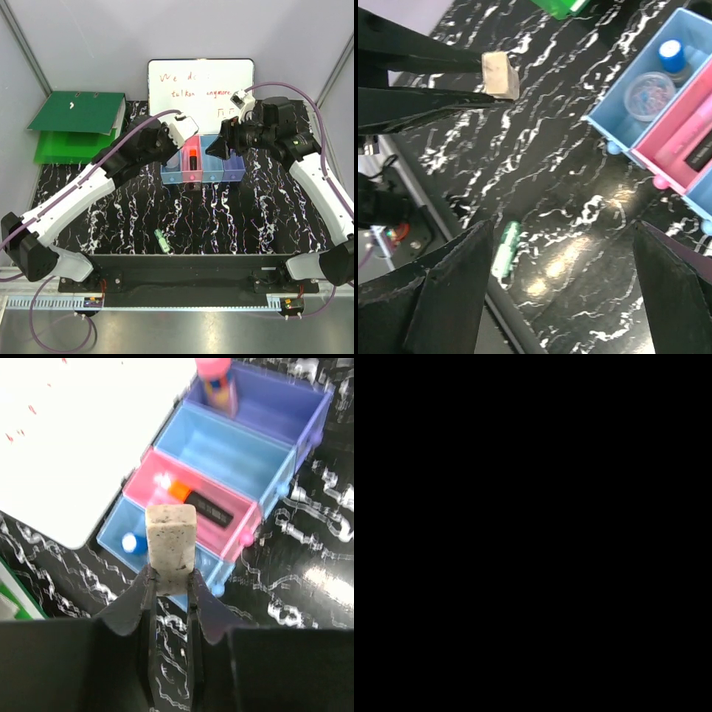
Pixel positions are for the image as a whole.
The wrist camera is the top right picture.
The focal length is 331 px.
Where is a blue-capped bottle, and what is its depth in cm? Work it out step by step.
Position in the image: (673, 55)
Opposite edges: (663, 67), (685, 59)
Apparent span = √((685 - 663)² + (67 - 59)²) = 23 px
True span ≈ 2.7 cm
Distance from the camera = focal length × true span / apparent span = 331 × 2.7 / 23 = 38.9 cm
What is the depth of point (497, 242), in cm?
51.3
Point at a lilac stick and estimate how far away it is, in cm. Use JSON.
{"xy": [694, 123], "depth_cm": 39.4}
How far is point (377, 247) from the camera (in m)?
0.635
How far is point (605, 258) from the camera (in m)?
0.432
